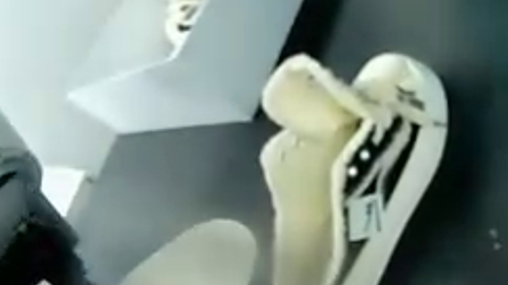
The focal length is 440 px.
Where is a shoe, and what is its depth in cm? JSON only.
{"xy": [357, 154], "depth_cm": 32.6}
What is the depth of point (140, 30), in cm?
79.3
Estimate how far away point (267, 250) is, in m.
0.46
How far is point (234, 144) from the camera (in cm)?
57.9
